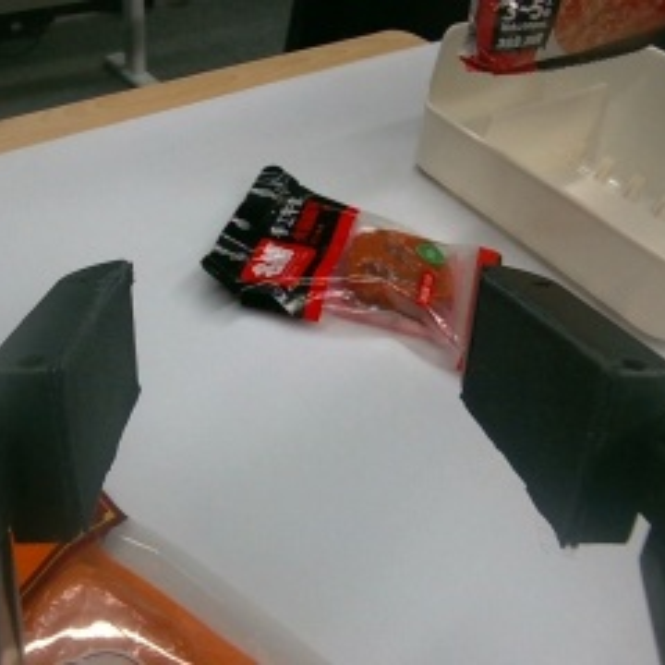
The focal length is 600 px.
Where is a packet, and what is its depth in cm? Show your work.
Location: (527, 34)
Edges: (469, 37), (652, 37)
Apparent size = 652 − 469 = 183 px
Real size ≈ 10.6 cm
Depth = focal length × real size ÷ apparent size = 600 × 10.6 ÷ 183 = 34.8 cm
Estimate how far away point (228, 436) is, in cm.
26.4
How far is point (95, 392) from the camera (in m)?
0.085
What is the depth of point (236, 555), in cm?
22.8
